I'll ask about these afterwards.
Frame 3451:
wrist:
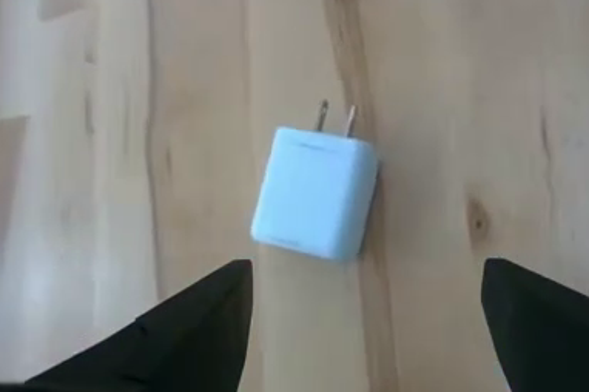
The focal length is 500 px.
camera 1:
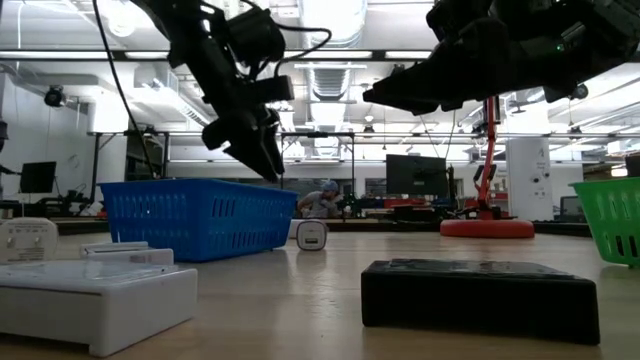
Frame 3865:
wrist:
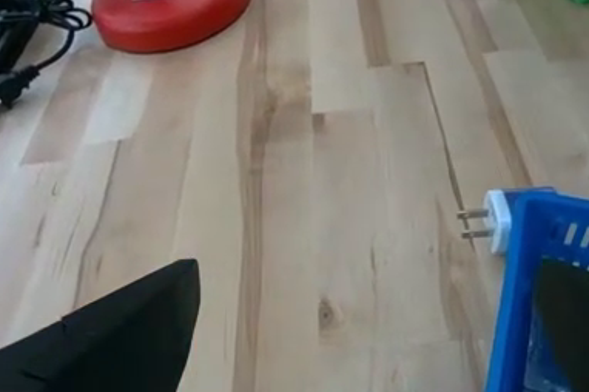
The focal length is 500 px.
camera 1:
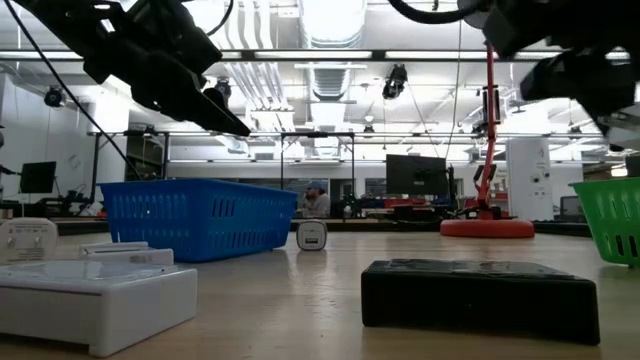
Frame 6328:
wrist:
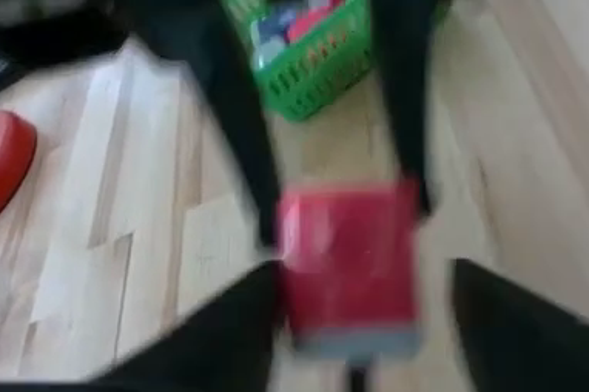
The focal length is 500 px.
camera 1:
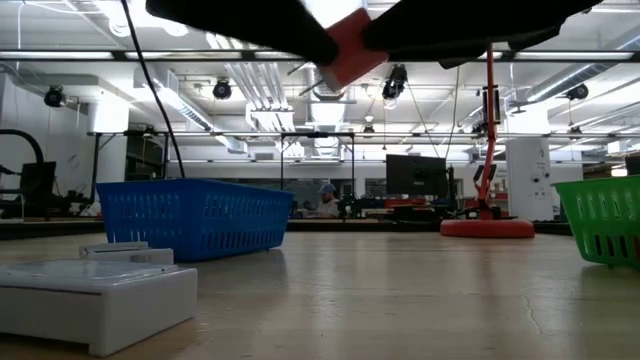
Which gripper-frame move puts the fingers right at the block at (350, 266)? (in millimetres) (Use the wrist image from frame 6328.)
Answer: left by 5 millimetres / up by 10 millimetres / back by 14 millimetres
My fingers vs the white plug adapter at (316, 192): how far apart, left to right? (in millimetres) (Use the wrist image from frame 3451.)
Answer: left by 13 millimetres
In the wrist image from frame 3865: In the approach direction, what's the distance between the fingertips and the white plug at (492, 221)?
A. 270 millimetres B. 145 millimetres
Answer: B.
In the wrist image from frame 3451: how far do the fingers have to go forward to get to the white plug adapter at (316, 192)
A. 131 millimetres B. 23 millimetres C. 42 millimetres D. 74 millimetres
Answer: D.
